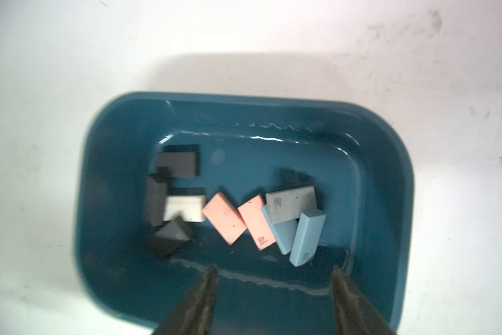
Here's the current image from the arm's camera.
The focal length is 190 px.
where's the teal storage box located at column 120, row 124 from the tool tip, lateral vertical and depth
A: 5 in to the left, 2 in up, 4 in forward B: 5 in to the left, 2 in down, 4 in forward C: 5 in to the right, 2 in down, 4 in forward D: 5 in to the right, 2 in up, 4 in forward
A
